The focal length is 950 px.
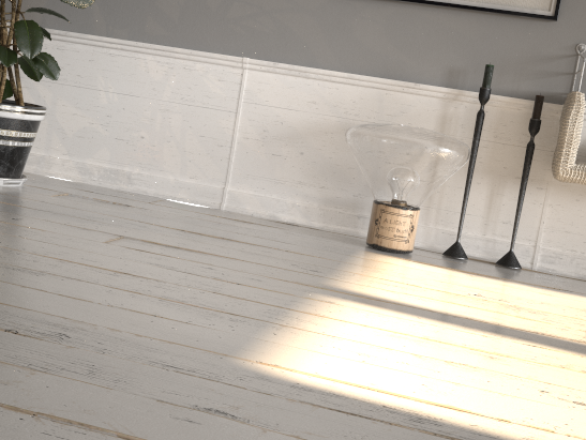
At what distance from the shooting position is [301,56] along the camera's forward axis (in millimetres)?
3608

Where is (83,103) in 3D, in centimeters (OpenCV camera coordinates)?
(-86, -48, 381)

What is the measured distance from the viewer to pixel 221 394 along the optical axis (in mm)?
1474

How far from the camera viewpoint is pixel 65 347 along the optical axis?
1571 mm

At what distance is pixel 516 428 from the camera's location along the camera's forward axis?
1.57 meters

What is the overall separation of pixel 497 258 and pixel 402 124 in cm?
62

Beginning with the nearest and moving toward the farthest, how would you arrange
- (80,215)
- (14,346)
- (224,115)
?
(14,346), (80,215), (224,115)

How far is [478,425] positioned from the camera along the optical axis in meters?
1.55

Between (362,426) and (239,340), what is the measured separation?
417mm

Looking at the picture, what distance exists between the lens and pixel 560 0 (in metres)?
3.37

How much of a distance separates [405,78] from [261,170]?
0.65m

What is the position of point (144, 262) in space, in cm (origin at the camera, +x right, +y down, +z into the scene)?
(-38, 11, 239)

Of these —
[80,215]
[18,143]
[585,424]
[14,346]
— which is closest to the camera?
[14,346]

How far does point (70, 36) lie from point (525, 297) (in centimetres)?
208

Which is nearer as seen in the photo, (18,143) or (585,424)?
(585,424)

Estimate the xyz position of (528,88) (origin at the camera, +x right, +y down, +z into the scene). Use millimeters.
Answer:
(846, -476, 3450)

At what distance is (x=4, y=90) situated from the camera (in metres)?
3.53

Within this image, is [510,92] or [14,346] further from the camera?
[510,92]

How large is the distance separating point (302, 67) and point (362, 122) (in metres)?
0.31

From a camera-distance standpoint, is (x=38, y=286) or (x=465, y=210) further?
(x=465, y=210)

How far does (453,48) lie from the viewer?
11.5 ft

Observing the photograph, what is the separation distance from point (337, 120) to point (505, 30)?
69cm

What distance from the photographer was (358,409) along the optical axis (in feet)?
5.00
